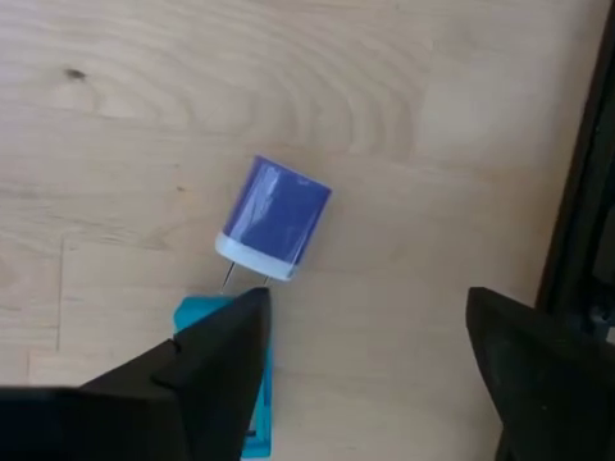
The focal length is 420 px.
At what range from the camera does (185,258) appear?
0.547 feet

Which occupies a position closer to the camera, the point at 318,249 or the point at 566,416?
the point at 566,416

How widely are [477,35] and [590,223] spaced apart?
87 millimetres

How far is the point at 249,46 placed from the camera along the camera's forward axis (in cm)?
15.4

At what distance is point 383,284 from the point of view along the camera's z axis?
0.17m

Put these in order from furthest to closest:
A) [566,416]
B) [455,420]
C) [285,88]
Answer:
[455,420]
[285,88]
[566,416]

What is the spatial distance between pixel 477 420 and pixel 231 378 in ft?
0.52

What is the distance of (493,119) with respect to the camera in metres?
0.16

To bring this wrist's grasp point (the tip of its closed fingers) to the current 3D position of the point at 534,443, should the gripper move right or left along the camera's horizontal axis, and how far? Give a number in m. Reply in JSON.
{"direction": "right", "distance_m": 0.026}

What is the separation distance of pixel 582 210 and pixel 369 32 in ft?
0.36

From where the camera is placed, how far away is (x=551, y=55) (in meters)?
0.16

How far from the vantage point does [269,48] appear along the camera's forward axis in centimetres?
15.5

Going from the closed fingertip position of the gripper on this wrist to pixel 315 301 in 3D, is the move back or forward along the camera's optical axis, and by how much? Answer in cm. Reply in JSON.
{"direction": "forward", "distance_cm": 6.5}

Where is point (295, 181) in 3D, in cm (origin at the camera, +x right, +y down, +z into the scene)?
(-0.4, -1.7, 14.4)

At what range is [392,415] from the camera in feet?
0.60

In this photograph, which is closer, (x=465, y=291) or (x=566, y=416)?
(x=566, y=416)

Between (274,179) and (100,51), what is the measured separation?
0.259ft

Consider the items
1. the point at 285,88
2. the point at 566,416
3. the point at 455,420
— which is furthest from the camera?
the point at 455,420

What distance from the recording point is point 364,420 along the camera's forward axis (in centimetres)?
18.4

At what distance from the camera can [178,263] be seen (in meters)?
0.17

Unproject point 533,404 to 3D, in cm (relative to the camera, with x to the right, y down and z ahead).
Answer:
(4.2, 3.2, 7.5)

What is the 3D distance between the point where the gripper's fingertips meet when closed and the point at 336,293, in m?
0.07

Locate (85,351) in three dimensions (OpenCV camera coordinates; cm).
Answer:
(-8.9, 4.9, 17.1)

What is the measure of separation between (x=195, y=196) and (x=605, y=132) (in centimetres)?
16.2

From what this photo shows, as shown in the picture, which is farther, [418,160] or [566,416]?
[418,160]

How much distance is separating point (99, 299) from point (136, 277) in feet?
0.06

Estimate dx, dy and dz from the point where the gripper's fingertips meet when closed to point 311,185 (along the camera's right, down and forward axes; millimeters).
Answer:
(-14, -35, 37)
